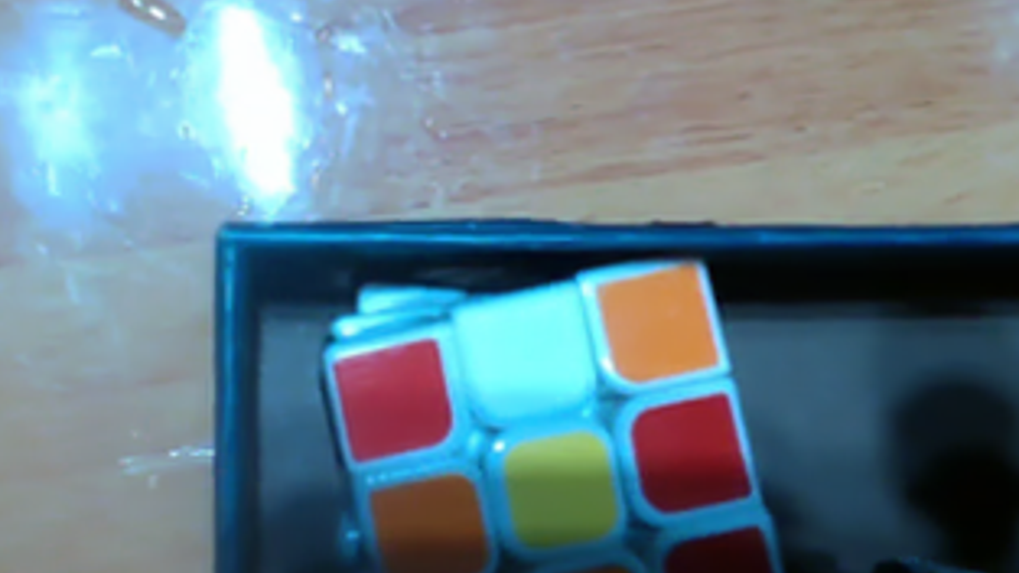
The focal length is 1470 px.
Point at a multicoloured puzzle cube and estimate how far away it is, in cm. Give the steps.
Pixel: (532, 405)
Endpoints: (358, 519), (741, 425)
Span in pixels = sqrt((741 - 358)^2 + (519 - 425)^2) = 394 px
Physical span ≈ 5.1 cm
Depth = focal length * physical span / span in pixels = 1470 * 5.1 / 394 = 19.0 cm
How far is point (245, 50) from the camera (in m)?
0.264
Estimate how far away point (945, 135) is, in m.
0.272
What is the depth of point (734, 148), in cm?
26.9
